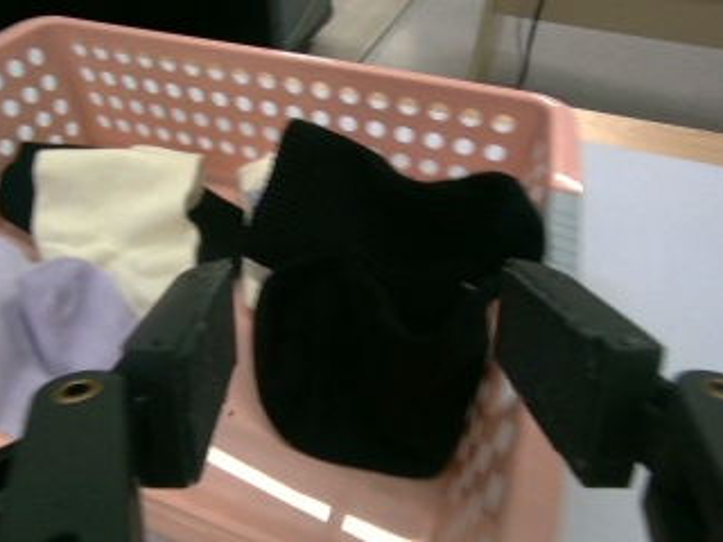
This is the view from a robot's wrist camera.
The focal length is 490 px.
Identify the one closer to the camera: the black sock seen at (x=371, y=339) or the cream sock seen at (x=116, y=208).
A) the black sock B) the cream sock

A

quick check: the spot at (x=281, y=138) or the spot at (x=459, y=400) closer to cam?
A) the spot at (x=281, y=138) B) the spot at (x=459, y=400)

B

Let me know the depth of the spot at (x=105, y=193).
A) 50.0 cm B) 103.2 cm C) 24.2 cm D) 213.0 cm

C

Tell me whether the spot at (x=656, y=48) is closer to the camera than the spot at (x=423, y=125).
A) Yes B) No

B

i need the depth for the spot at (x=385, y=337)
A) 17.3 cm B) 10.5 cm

A

